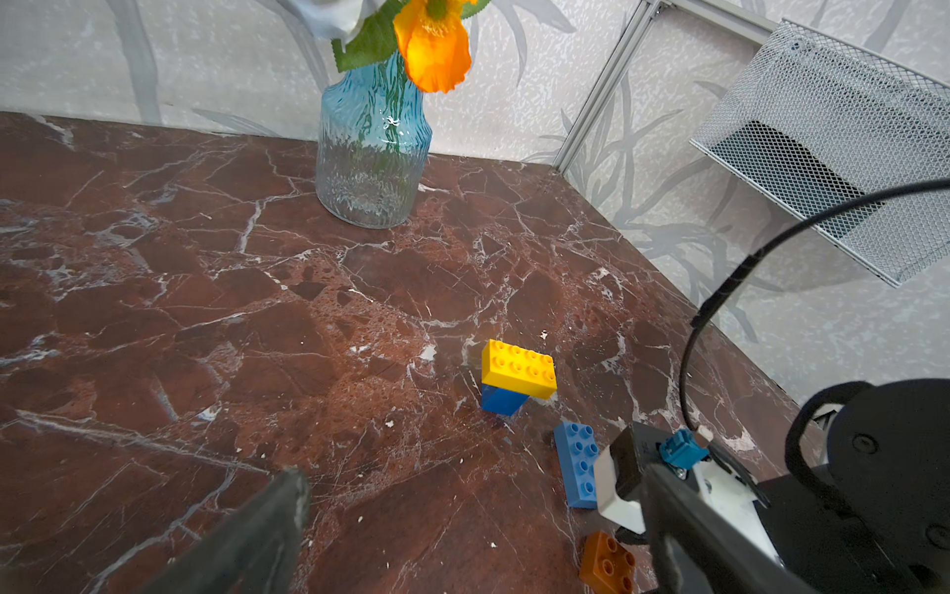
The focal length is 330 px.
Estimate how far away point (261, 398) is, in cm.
24.8
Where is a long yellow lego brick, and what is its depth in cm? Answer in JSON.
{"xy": [519, 368], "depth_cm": 28.5}
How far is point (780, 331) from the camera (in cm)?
62.2
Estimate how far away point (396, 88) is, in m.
0.346
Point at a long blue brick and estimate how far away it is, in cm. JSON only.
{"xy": [578, 463], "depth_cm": 29.1}
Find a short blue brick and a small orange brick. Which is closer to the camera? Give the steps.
Short blue brick: pixel (503, 399), depth ≈ 30.3 cm
Small orange brick: pixel (606, 568), depth ≈ 24.9 cm
Comparison: 24.9 < 30.3
Closer to the camera: small orange brick
